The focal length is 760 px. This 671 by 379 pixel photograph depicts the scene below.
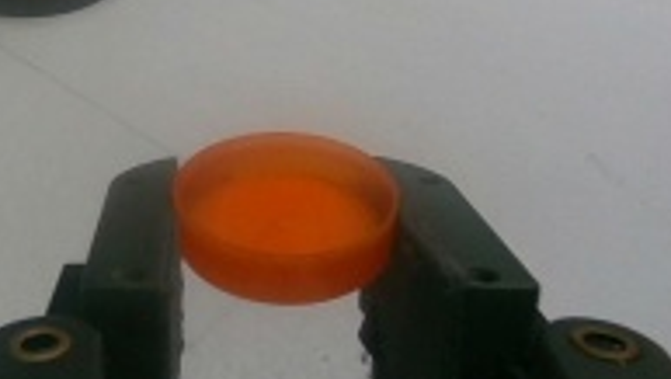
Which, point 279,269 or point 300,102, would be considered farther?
point 300,102

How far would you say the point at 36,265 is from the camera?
17.9cm

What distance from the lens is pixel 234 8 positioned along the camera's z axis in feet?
0.909

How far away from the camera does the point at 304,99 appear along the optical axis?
244mm

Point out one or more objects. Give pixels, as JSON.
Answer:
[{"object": "orange cap", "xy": [290, 220]}]

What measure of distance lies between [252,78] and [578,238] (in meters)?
0.109

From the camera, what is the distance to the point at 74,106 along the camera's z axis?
225 millimetres

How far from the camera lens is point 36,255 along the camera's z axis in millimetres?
182

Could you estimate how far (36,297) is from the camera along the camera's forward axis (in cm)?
17.3

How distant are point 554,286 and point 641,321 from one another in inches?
0.82

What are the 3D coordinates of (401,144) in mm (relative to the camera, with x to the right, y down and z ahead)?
(19, -14, 235)

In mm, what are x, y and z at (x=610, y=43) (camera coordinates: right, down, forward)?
(97, -53, 292)

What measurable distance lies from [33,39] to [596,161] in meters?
0.185

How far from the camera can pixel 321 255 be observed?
0.245 ft

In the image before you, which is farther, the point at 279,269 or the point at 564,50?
the point at 564,50

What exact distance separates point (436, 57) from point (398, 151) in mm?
55

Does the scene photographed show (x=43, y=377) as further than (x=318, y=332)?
No

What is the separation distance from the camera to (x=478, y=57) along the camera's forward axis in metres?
0.275
